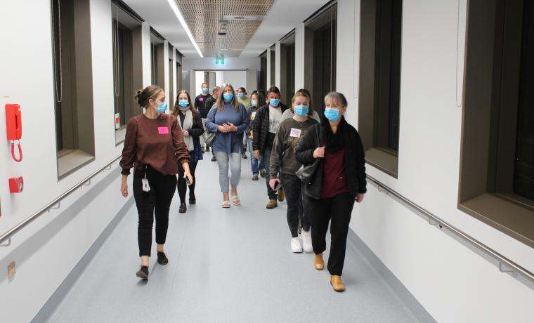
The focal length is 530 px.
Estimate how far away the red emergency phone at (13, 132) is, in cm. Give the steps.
Opposite edges: (12, 103), (16, 162)
True span across the line of sight ≈ 33.6 cm
Apparent span = √((16 − 12)² + (162 − 103)²) = 59 px
Depth = focal length × true span ÷ apparent span = 530 × 33.6 ÷ 59 = 301.8 cm
